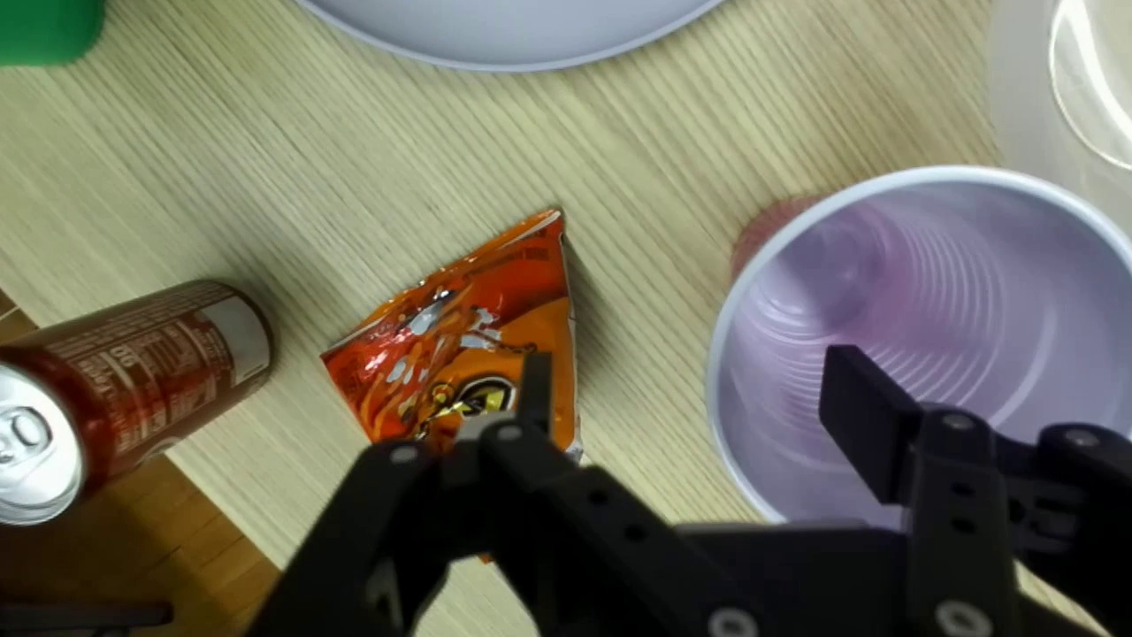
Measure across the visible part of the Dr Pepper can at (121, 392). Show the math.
Real size ≈ 5.3 cm
Opposite edges: (89, 315), (148, 458)
Size in the image = √((148 - 89)² + (458 - 315)²) = 155 px
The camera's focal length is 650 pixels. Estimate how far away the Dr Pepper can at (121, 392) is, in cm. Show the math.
Distance = focal length × real size / size in the image = 650 × 5.3 / 155 = 22.2 cm
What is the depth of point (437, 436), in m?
0.22
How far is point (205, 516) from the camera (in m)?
1.23
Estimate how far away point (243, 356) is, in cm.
26.4
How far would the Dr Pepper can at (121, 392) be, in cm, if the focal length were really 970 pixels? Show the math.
Distance = focal length × real size / size in the image = 970 × 5.3 / 155 = 33.2 cm
